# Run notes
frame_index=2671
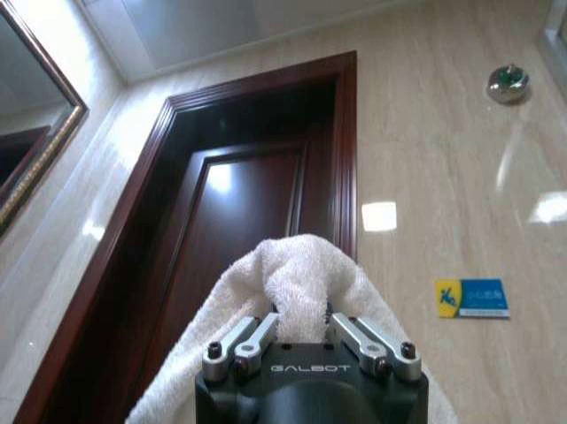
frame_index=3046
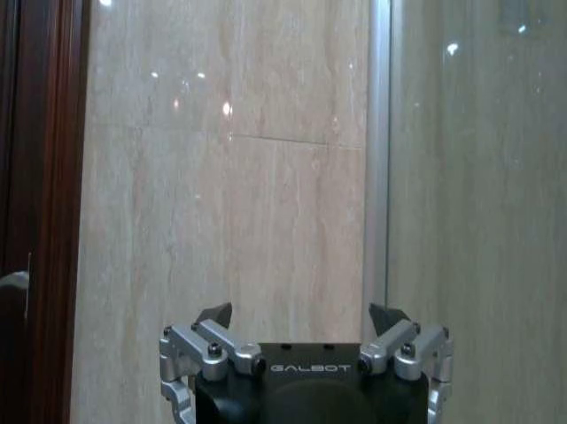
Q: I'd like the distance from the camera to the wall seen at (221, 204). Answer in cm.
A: 51.4 centimeters
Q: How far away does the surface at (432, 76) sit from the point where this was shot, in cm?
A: 53.6 centimeters
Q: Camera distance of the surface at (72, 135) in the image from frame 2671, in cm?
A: 122.9 centimeters
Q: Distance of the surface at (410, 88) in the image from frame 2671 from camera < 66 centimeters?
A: no
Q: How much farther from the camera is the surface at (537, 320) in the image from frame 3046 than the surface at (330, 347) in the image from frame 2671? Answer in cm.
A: 41.7 centimeters
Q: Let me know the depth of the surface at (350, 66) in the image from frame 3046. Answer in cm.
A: 55.2 centimeters
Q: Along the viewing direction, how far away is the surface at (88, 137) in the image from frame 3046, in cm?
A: 49.1 centimeters
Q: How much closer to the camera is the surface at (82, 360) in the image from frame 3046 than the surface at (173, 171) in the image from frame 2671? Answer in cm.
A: 66.5 centimeters
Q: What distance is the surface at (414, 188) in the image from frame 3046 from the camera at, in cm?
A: 52.4 centimeters
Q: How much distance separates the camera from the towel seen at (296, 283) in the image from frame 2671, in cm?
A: 19.9 centimeters
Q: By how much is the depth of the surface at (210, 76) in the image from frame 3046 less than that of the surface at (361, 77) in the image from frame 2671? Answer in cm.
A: 45.2 centimeters
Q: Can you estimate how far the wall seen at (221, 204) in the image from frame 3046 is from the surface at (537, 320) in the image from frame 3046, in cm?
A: 63.5 centimeters
